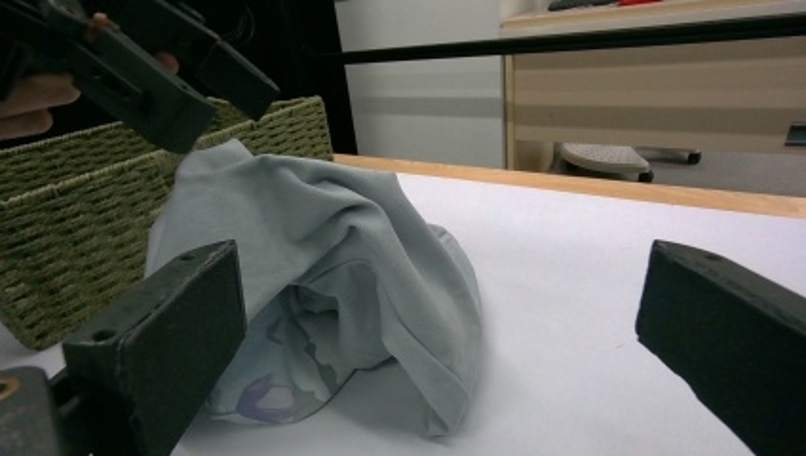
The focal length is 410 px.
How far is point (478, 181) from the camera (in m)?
0.518
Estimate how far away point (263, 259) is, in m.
0.228
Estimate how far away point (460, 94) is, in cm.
161.5
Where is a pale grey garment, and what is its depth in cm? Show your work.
Pixel: (362, 289)
Opposite edges: (306, 414), (323, 162)
Size in pixels = √((323 - 306)² + (414 - 162)²) = 253 px
True size ≈ 15.0 cm
Depth = focal length · true size / size in pixels = 410 · 15.0 / 253 = 24.3 cm
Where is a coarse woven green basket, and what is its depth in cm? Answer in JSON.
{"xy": [84, 179], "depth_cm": 33.7}
